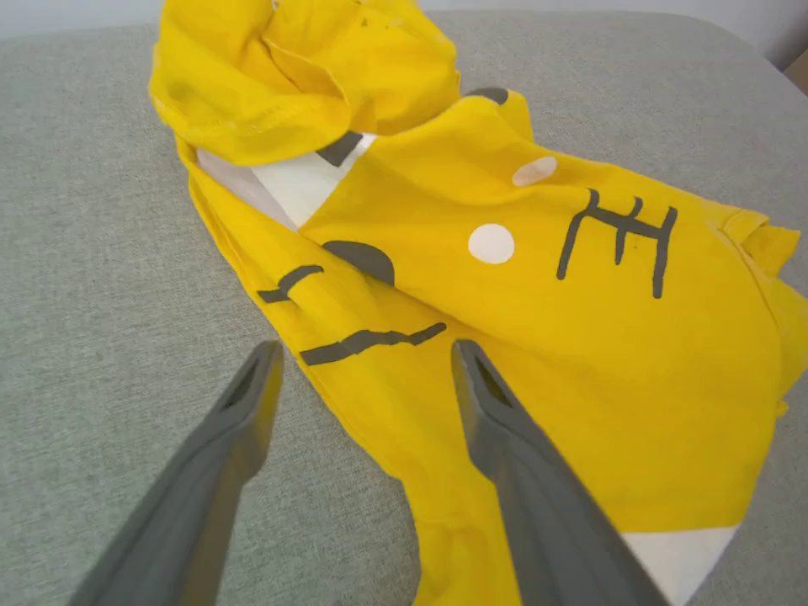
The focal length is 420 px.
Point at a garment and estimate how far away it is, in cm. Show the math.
Pixel: (417, 234)
Edges: (188, 170), (748, 502)
Apparent size = sqrt((748 - 188)^2 + (502 - 170)^2) = 651 px
Physical size ≈ 24.4 cm
Distance = focal length * physical size / apparent size = 420 * 24.4 / 651 = 15.7 cm
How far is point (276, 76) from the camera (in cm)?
15.8
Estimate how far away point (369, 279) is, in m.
0.17
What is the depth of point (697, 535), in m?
0.13
